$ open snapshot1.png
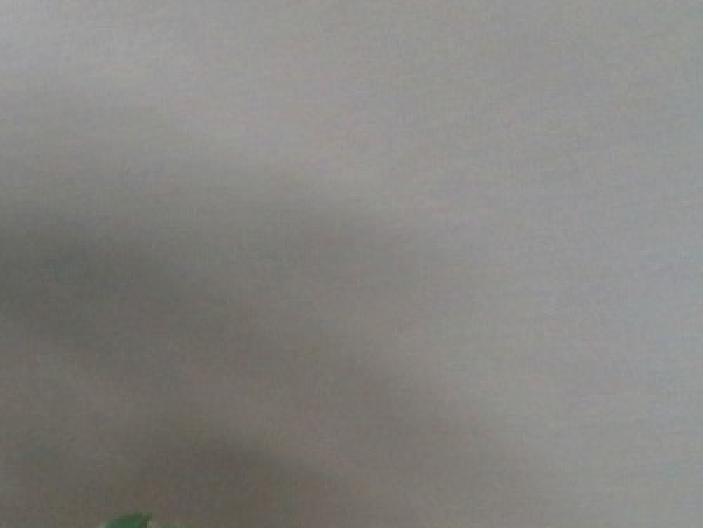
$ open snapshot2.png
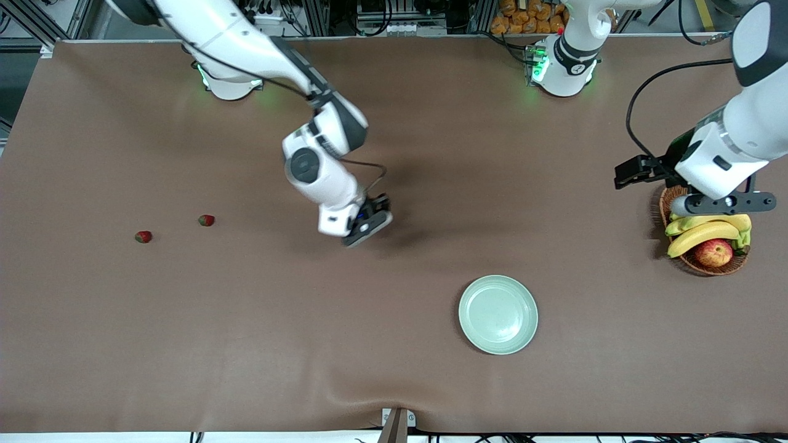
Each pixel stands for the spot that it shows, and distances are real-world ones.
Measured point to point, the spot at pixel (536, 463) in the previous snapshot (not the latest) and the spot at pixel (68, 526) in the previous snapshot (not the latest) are 10.5 cm apart.
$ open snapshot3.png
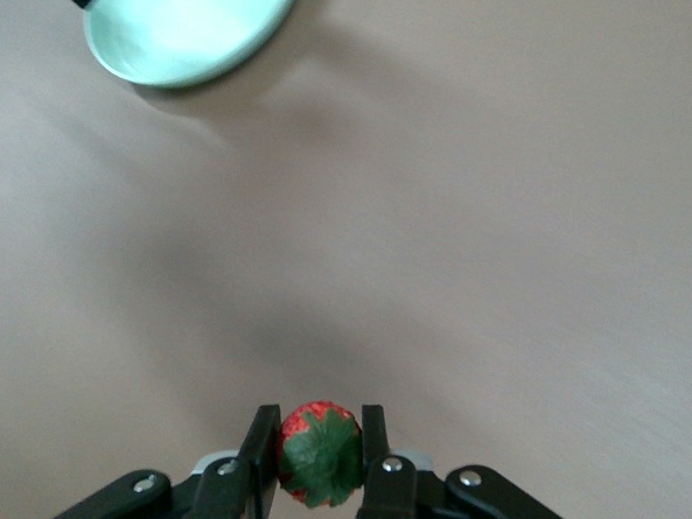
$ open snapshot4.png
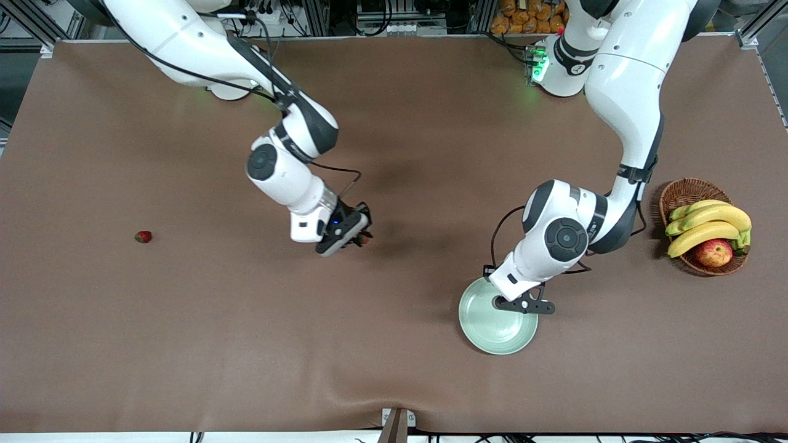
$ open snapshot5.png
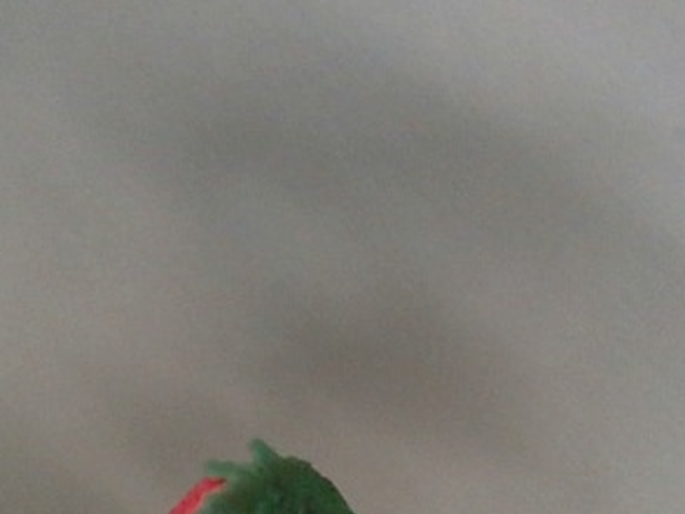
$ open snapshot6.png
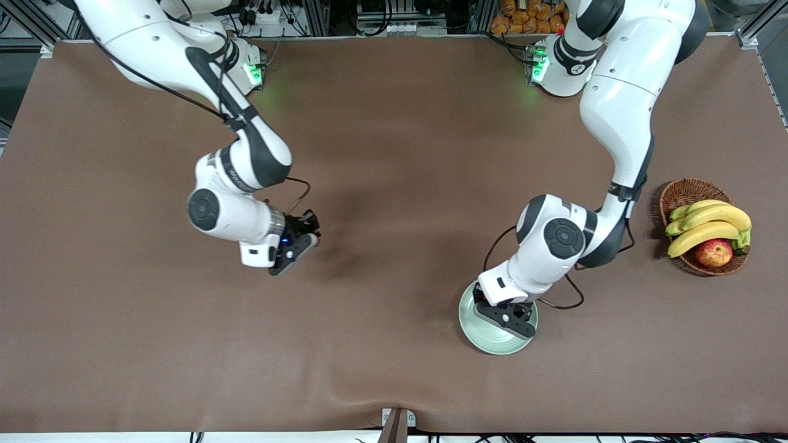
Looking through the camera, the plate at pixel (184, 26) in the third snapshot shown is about 35.8 cm away.
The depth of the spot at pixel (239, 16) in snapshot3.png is 34.3 cm.
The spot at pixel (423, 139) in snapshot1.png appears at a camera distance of 19.3 cm.
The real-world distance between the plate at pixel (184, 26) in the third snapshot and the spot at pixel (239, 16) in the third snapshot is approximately 5.0 cm.
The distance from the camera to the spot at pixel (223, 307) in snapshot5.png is 24.8 cm.
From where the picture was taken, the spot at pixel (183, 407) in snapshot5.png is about 25.3 cm away.
